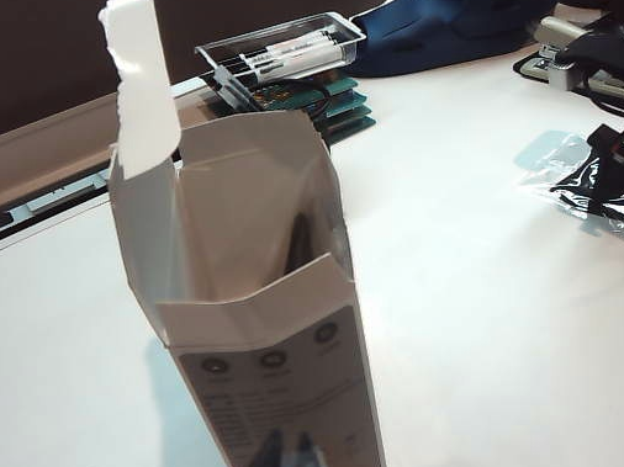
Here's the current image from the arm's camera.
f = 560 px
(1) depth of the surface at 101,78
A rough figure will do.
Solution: approximately 26 in
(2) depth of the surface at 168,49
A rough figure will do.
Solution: approximately 27 in
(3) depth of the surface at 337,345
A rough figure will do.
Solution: approximately 9 in
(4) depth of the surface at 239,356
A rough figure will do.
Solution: approximately 9 in
